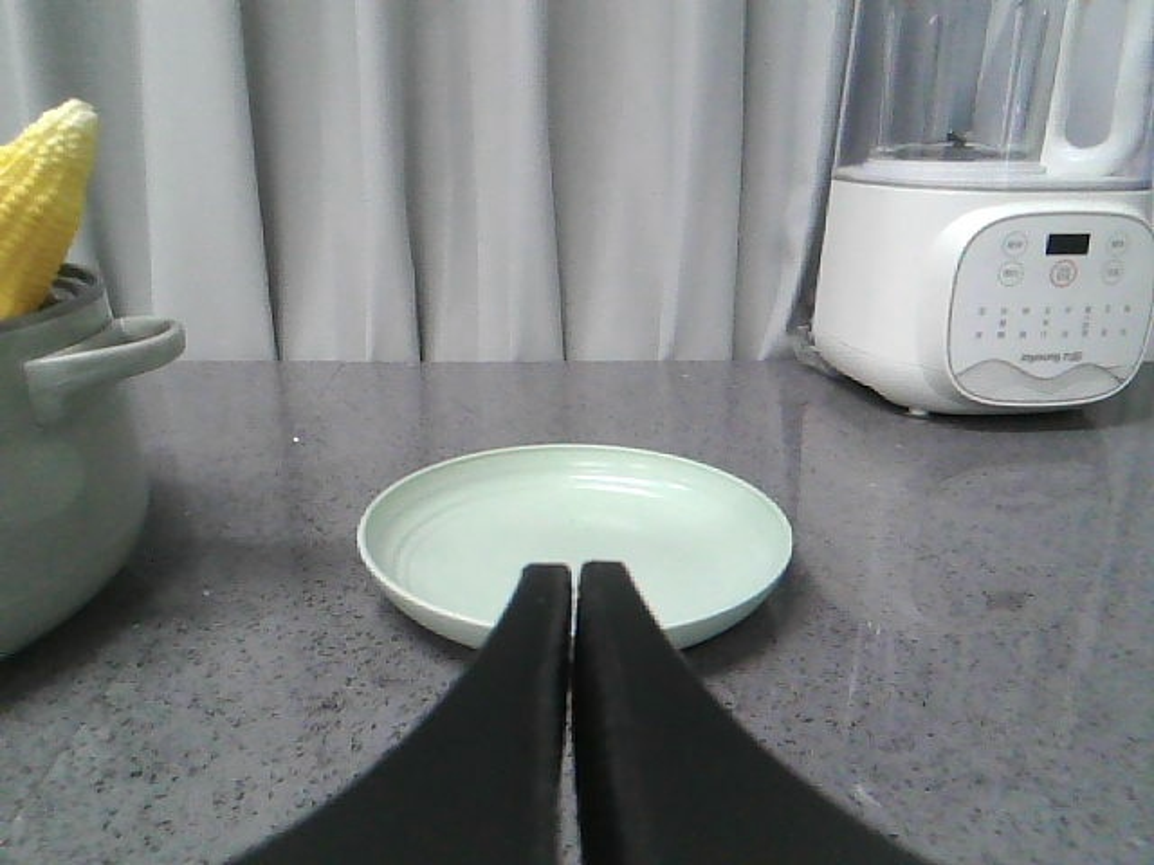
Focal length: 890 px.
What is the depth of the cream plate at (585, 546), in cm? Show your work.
Physical size ≈ 18.6 cm
Endpoints: (359, 546), (790, 546)
Apparent size = 790 − 359 = 431 px
Depth = focal length × physical size ÷ apparent size = 890 × 18.6 ÷ 431 = 38.4 cm
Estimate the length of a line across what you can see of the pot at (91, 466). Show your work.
Physical size ≈ 14.3 cm
Endpoints: (91, 274), (91, 597)
Apparent size = 597 − 274 = 323 px
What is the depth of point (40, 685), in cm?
33.3
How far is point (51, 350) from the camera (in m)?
0.322
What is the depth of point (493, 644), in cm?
9.3
